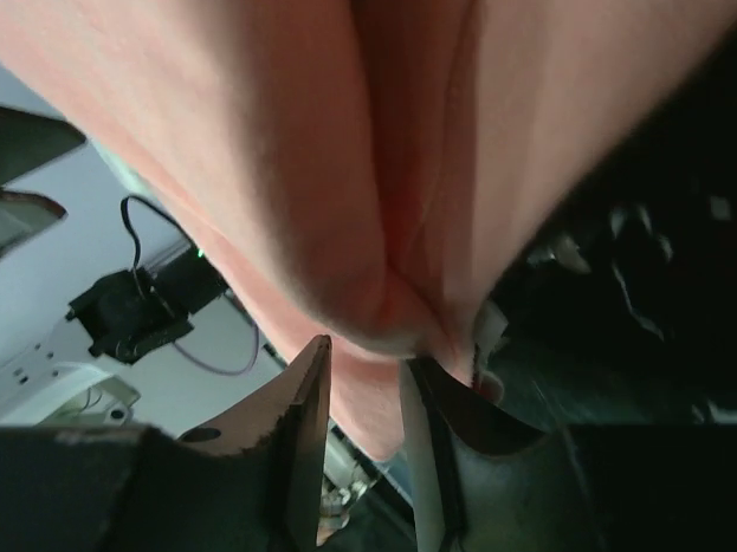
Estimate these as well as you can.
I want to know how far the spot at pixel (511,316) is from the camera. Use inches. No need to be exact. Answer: 4 in
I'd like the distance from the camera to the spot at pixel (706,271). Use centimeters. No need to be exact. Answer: 5 cm
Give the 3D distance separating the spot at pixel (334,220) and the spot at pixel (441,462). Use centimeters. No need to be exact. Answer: 5 cm
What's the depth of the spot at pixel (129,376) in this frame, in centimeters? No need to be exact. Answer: 94 cm
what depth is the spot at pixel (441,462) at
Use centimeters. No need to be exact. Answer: 7 cm
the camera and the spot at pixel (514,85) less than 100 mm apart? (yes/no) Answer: yes
